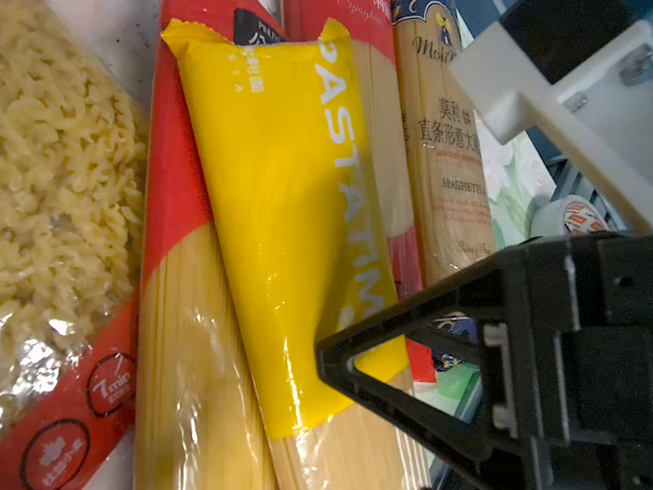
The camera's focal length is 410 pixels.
point (87, 163) range from camera: 13.5 cm.
point (477, 109) distance from viewpoint: 13.3 cm.
point (73, 487) z-depth: 11.7 cm.
closer: point (216, 5) or point (38, 87): Point (38, 87).
point (77, 482) distance to camera: 11.8 cm.
